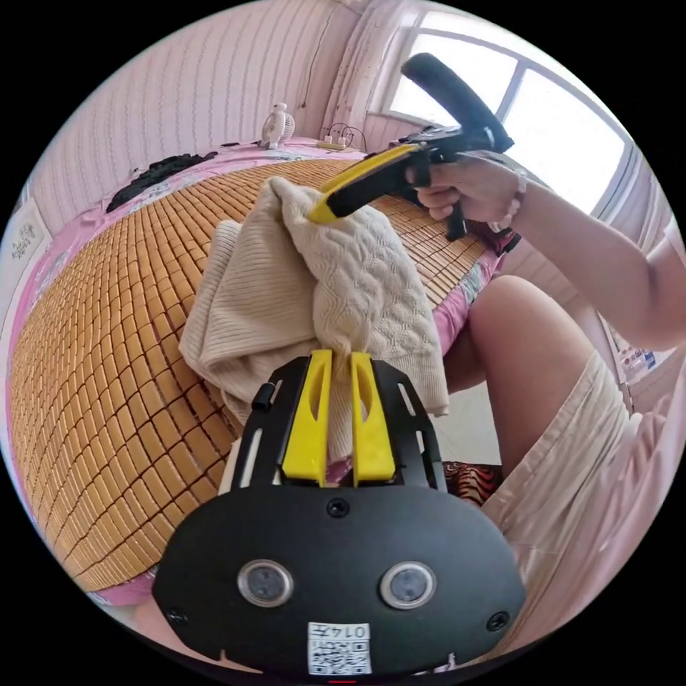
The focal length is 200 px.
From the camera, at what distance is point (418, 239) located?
0.491m

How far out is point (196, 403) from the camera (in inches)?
7.52

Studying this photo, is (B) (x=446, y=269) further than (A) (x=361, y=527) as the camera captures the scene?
Yes

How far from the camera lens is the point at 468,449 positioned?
89.6 centimetres

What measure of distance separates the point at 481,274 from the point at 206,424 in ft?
2.457

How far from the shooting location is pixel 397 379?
0.099 meters

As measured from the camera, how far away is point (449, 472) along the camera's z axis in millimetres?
270

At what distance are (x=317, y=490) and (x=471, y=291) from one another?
56.6 centimetres

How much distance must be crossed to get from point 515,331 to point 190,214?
841 mm

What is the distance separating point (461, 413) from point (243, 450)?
118.7cm

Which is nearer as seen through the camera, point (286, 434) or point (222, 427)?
point (286, 434)

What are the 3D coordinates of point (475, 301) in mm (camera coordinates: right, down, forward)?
(336, -126, 450)

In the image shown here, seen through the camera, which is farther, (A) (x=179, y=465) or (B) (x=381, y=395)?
(A) (x=179, y=465)

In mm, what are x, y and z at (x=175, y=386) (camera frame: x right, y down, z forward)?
(-207, 44, 192)

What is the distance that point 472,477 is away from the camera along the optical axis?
238mm

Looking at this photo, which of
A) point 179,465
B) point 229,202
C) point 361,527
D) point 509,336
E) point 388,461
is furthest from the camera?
point 229,202

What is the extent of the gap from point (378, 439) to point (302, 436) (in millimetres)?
29

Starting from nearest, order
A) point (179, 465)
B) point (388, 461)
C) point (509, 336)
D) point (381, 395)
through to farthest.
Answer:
point (388, 461)
point (381, 395)
point (179, 465)
point (509, 336)

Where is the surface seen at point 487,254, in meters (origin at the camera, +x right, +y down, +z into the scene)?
(0.540, -0.364, 0.602)

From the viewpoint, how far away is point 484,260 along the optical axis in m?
0.564

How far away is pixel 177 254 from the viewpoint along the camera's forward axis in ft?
0.975

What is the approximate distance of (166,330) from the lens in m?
0.219
